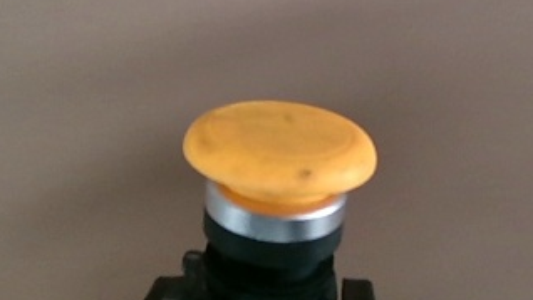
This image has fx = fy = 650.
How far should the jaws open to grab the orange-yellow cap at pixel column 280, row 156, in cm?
The orange-yellow cap at pixel column 280, row 156: about 3.9 cm.

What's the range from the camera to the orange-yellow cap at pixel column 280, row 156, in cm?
The camera is 13.1 cm from the orange-yellow cap at pixel column 280, row 156.

